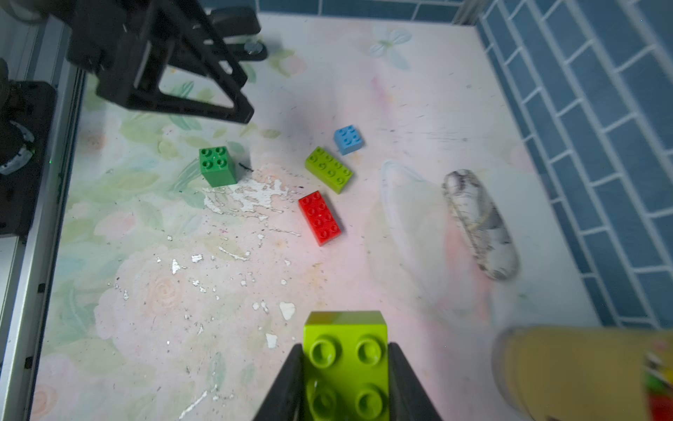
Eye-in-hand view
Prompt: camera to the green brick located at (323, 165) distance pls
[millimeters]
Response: 335

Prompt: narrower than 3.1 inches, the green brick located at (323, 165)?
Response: yes

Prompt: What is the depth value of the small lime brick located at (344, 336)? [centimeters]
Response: 7.9

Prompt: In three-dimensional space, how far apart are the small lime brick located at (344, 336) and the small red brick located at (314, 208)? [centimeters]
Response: 24.3

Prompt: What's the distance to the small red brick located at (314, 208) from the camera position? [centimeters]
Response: 31.4

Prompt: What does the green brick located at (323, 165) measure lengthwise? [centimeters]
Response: 6.3

